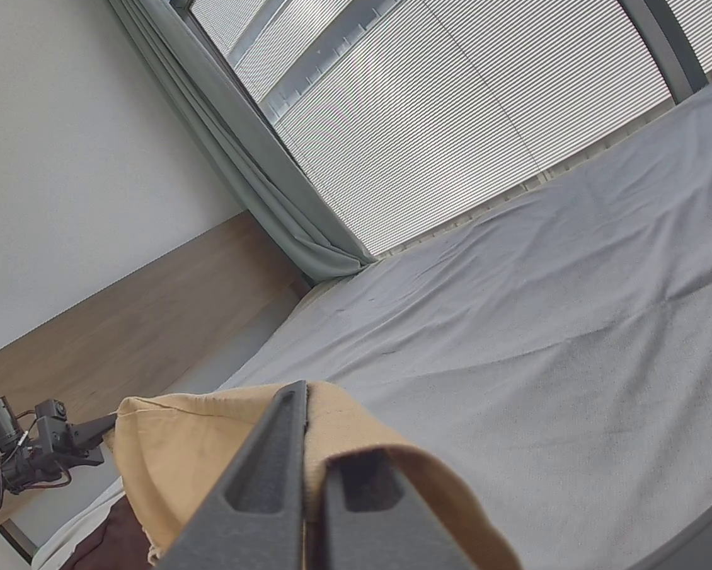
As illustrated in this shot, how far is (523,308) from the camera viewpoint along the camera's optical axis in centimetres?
51.4

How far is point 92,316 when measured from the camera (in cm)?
83.8

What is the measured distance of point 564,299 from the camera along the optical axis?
0.46 meters

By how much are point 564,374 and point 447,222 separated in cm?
91.5

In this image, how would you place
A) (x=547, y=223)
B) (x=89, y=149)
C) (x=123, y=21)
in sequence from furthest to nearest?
(x=123, y=21) → (x=89, y=149) → (x=547, y=223)

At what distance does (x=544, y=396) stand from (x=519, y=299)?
222mm

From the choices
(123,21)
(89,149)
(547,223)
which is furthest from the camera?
(123,21)

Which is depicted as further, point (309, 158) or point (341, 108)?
point (309, 158)

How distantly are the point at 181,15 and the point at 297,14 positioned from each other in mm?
741

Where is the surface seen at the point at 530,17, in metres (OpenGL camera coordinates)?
(0.586, 0.786, -0.750)

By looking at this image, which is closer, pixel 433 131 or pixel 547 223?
pixel 547 223

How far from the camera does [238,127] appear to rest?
1.18m

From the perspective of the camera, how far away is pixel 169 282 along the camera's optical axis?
1059 mm

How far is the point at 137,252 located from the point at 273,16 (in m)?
1.11

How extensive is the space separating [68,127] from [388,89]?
1300 millimetres

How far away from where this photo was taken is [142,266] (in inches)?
40.63

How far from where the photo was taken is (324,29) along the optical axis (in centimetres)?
99.3

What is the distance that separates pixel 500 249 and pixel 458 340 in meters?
0.30

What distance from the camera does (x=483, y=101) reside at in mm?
946

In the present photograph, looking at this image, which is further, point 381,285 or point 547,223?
point 381,285

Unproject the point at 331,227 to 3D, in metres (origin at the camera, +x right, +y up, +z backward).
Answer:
(-0.097, 0.232, -1.313)

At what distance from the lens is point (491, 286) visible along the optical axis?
63.7cm

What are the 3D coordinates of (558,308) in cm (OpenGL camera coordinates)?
(30.1, -4.4, -45.9)
